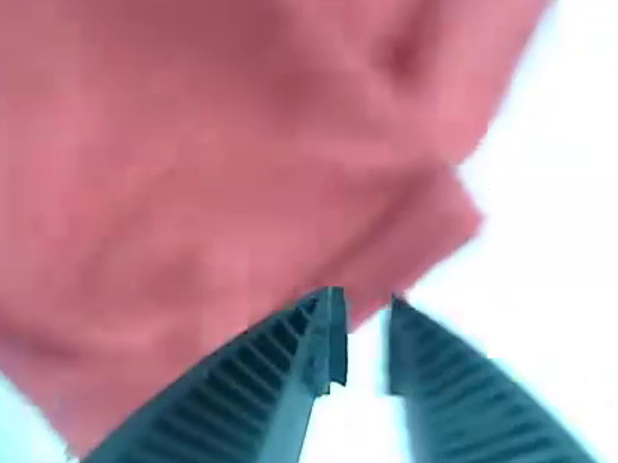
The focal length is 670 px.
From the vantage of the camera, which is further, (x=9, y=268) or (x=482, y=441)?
(x=9, y=268)

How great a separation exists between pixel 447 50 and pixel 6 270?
5.44 inches

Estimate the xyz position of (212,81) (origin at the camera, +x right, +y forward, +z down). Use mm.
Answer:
(-26, 188, -41)

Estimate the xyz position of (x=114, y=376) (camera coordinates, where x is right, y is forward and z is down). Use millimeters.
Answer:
(-58, 212, 43)

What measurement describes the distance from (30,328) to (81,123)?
0.206 feet

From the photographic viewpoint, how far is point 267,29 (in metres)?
0.181

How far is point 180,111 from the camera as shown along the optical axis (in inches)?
7.51

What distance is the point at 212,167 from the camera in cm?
19.5

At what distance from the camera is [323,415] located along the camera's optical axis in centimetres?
21.7

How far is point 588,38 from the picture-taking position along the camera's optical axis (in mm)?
179

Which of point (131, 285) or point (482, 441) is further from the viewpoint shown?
point (131, 285)

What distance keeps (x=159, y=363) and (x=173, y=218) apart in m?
0.045

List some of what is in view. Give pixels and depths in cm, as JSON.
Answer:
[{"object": "red shirt", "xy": [188, 108], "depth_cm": 19.1}]

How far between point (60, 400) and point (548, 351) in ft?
0.493

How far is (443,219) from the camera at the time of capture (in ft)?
0.640

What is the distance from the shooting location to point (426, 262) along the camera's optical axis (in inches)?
7.85

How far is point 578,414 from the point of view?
0.216 m
